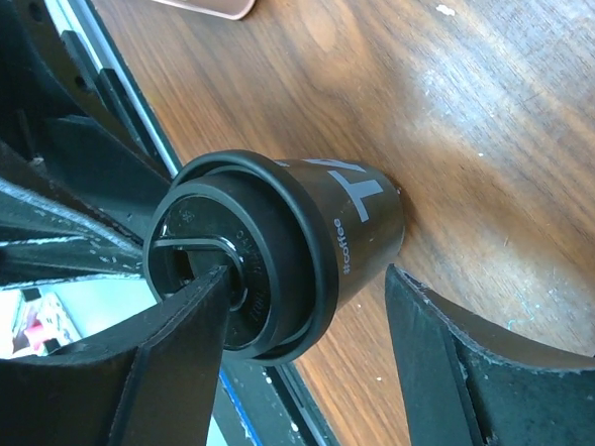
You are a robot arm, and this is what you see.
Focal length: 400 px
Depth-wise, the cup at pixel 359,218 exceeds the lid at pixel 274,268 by 3.2 cm.
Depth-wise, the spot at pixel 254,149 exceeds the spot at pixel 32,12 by 10.8 cm.
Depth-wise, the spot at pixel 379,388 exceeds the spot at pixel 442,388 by 16.8 cm.
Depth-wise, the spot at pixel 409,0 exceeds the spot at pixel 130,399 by 11.8 cm.
